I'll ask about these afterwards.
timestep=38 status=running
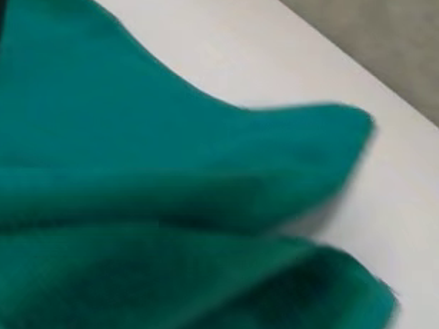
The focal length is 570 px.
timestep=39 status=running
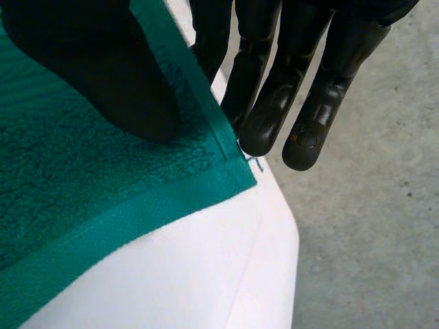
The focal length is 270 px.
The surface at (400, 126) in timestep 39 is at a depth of 44.7 centimeters.
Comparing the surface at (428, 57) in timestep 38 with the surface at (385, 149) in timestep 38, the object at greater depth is the surface at (428, 57) in timestep 38.
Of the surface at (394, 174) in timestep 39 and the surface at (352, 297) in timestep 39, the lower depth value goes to the surface at (394, 174) in timestep 39.
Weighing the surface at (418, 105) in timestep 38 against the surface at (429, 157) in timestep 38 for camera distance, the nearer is the surface at (429, 157) in timestep 38.
